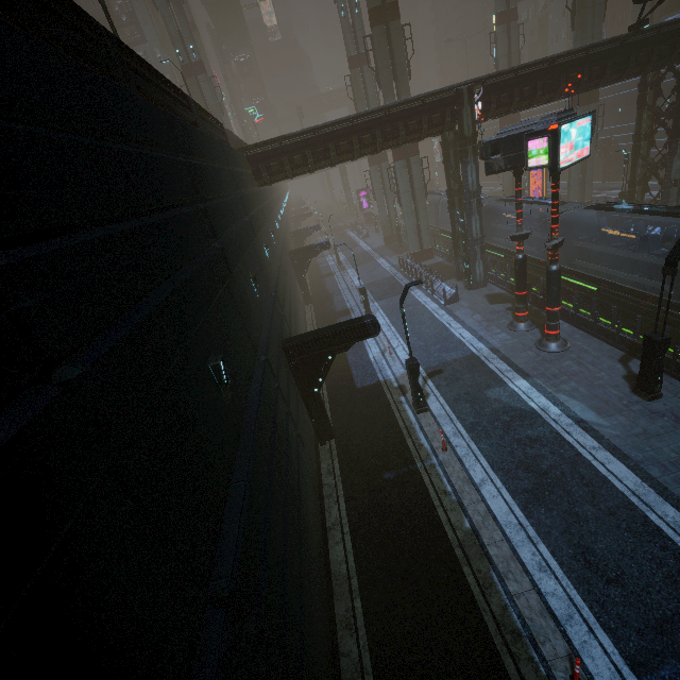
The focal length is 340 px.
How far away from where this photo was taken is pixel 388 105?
17531mm

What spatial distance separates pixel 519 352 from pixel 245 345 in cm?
1360

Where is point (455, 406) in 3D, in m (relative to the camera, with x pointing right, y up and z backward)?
(4.86, -2.80, -14.34)

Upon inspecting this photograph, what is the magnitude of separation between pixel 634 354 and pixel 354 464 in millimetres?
12399

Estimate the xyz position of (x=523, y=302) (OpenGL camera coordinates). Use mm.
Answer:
(9493, 1954, -17609)

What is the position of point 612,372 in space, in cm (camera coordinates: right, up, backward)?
(1098, -131, -1370)

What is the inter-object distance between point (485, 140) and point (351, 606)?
716 inches

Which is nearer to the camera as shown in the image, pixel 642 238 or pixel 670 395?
pixel 670 395

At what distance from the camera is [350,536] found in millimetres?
10547

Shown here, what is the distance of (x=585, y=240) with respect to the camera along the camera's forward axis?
693 inches

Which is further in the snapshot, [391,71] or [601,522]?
[391,71]

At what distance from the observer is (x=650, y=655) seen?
676 centimetres

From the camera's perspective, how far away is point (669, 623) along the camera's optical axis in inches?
279

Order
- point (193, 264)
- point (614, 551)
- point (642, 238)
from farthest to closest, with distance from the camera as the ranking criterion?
point (642, 238)
point (614, 551)
point (193, 264)

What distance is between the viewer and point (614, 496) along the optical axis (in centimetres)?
954

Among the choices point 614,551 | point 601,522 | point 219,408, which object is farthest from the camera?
point 601,522

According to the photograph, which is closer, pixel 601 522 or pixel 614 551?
pixel 614 551

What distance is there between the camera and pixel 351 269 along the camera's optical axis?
122 ft

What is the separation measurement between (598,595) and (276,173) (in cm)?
2139

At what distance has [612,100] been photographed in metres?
38.3

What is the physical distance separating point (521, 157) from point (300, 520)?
1609 centimetres

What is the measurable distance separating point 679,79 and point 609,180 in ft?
83.1

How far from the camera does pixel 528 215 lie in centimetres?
2336
